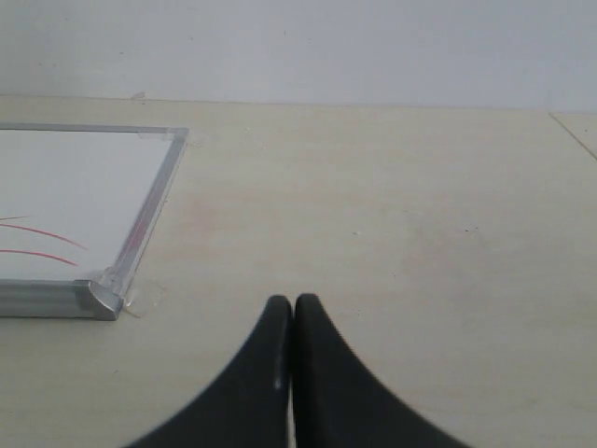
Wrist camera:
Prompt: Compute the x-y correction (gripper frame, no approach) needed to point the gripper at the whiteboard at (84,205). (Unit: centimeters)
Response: 19.2 to the left, 7.7 down

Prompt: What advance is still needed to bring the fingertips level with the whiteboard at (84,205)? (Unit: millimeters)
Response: 299

